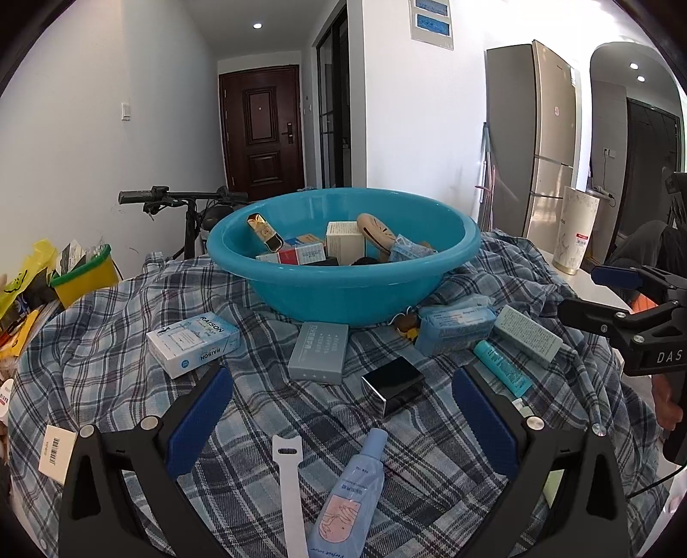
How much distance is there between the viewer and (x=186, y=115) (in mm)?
1595

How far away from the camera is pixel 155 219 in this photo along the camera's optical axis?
1190 millimetres

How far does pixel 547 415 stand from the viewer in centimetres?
16.5

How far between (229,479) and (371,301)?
0.193 meters

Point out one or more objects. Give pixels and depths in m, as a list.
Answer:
- grey box [318, 352]: 0.232 m
- teal basin [344, 296]: 0.234 m
- RAISON box [193, 346]: 0.214 m
- plaid cloth [129, 386]: 0.188 m
- black case [393, 384]: 0.188 m

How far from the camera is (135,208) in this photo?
0.956 metres

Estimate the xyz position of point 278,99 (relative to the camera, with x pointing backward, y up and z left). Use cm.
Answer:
(-311.2, 284.4, 96.7)

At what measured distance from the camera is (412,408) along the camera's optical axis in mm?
195

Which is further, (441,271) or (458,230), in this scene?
(458,230)

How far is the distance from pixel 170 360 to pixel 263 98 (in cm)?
420.0

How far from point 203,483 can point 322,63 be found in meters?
3.356

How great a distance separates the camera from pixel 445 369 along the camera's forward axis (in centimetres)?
23.1

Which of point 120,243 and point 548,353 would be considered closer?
point 548,353

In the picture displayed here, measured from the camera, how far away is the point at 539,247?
1.479 m

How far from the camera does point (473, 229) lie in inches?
11.10

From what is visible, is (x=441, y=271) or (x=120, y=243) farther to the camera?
(x=120, y=243)

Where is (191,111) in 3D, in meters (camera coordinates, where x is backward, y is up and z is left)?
(-1.715, 1.642, 1.399)

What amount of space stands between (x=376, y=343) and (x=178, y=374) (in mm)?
198
